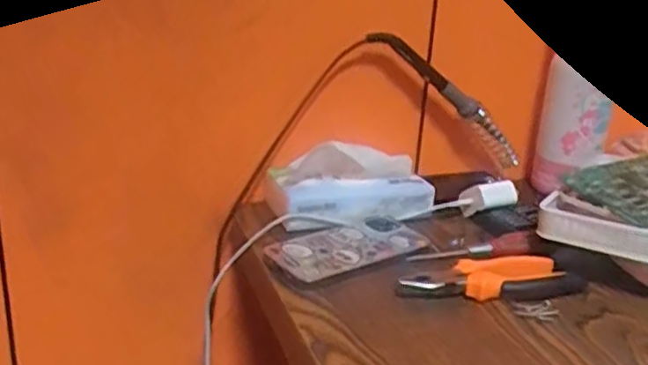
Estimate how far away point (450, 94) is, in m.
0.665
